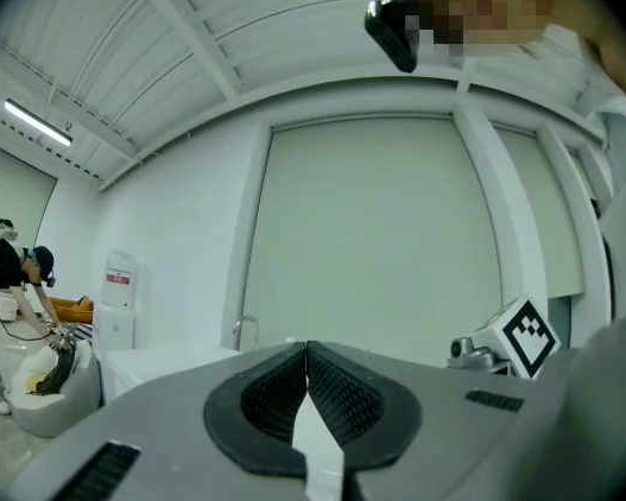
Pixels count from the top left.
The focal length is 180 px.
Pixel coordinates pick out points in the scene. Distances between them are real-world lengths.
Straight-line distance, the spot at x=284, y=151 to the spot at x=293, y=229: 77.3 centimetres.
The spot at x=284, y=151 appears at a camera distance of 142.6 centimetres.
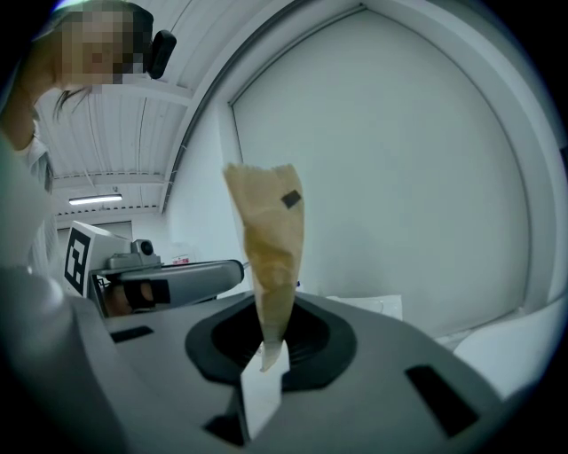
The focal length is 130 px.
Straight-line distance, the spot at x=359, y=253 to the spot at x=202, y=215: 138.0 centimetres.
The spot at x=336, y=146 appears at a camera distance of 58.6 centimetres.
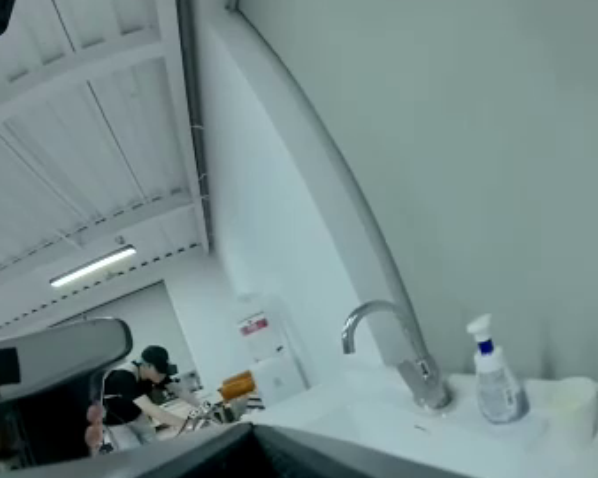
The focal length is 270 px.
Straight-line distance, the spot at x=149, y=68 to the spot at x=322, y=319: 204.8 centimetres.
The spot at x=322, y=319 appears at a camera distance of 114.0 centimetres.
